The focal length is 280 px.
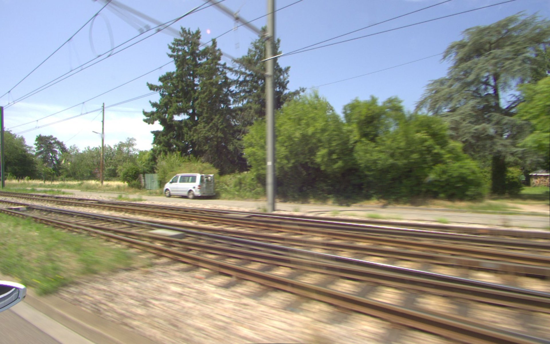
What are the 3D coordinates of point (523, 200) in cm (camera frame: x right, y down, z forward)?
(2002, 183, 2266)

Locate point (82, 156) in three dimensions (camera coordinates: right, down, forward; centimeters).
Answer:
(-5407, -555, 7907)

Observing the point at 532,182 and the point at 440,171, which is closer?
the point at 440,171

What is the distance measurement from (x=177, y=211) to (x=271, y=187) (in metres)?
4.74

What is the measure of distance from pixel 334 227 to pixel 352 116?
1172 cm

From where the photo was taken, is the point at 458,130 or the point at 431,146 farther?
the point at 458,130

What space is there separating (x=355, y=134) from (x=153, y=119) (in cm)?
3072

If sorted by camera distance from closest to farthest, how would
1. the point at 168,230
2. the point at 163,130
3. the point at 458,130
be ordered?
the point at 168,230
the point at 458,130
the point at 163,130

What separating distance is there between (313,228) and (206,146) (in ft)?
74.7

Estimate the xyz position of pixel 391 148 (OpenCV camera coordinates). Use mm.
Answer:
(6257, -1504, 15199)

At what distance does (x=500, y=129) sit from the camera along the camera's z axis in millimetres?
22362

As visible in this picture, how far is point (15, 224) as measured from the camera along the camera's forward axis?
756 cm

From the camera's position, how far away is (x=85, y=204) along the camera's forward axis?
16.4 m

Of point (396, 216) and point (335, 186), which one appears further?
point (335, 186)

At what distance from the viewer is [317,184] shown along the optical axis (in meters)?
19.4

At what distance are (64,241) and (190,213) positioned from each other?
5795 millimetres

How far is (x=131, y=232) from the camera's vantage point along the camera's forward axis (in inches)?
304

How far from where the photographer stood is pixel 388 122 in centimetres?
1851

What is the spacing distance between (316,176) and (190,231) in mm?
13386

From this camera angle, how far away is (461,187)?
48.2ft

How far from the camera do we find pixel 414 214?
1247cm

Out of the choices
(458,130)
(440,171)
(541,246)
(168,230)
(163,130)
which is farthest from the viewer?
(163,130)

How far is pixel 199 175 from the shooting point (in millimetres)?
21922
